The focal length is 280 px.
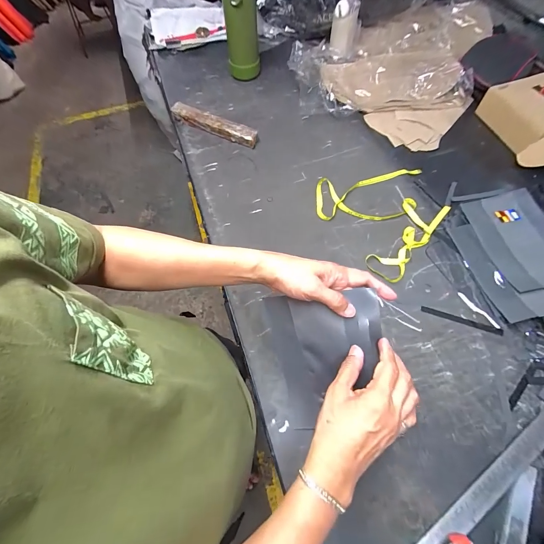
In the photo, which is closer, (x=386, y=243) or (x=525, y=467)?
(x=525, y=467)

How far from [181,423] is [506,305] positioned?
1.936ft

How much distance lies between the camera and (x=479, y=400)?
0.472 meters

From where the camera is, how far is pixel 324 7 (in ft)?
3.107

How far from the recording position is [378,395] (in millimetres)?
296

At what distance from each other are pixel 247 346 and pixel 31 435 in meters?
0.367

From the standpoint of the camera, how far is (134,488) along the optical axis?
0.684 ft

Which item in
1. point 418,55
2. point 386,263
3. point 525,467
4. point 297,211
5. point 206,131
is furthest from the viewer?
point 418,55

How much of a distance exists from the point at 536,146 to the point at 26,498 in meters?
1.062

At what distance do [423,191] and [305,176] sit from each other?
28.8 centimetres

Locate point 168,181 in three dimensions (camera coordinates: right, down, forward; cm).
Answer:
(-73.9, -64.7, 203.5)

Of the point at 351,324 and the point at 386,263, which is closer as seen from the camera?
the point at 351,324

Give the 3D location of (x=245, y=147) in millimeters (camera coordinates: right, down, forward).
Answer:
(-71, -336, 768)

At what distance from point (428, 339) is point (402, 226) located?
0.257 metres

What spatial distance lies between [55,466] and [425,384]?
508mm

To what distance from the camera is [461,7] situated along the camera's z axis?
3.482 feet

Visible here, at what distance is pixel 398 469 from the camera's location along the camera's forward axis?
16.98 inches

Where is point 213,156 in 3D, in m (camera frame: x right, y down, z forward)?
(-0.155, -0.306, 0.753)

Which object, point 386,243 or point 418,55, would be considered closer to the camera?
point 386,243

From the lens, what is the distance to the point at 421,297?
0.558 meters

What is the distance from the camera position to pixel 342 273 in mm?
359

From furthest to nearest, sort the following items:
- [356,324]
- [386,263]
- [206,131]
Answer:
[206,131] > [386,263] > [356,324]

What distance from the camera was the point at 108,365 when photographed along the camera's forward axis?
8.56 inches
